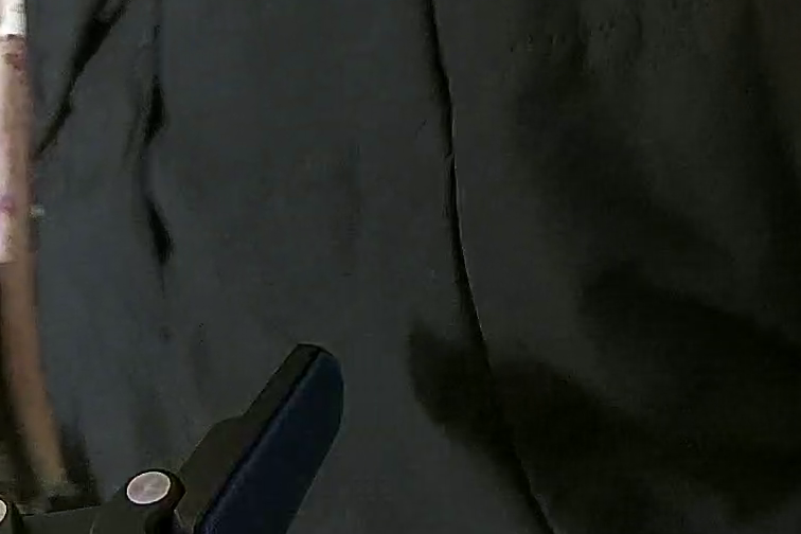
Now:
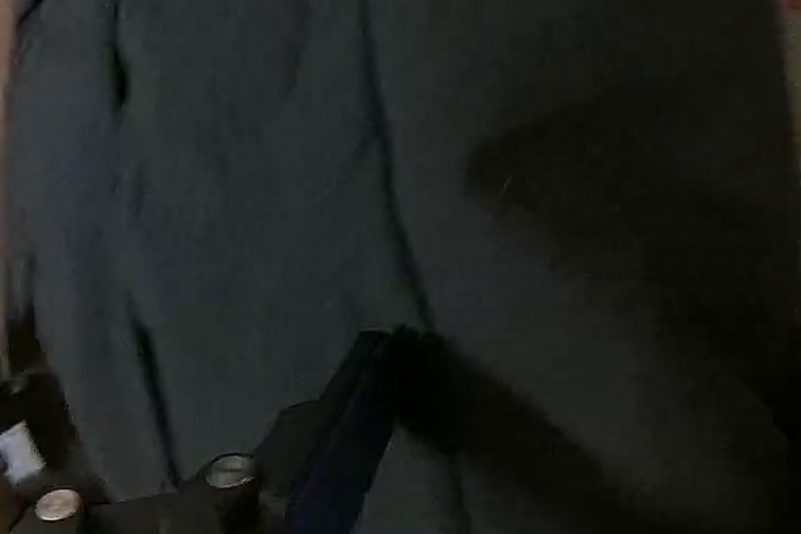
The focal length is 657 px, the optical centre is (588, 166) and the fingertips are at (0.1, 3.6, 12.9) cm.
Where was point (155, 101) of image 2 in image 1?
[200, 257]
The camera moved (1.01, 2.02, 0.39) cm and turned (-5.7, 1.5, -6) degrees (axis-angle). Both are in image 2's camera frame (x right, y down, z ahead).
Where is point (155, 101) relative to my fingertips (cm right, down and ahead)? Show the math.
Same point in image 1: (200, 257)
Lens distortion: too large to triangulate
Depth by eye: about 21.4 cm
Right of the camera: about -16.8 cm
Down from the camera: about -2.6 cm
Offset = (right, down, depth) - fingertips = (-16.8, -2.6, 21.4) - (0.1, 3.6, 12.9) = (-16.9, -6.2, 8.5) cm
Between the fingers? no
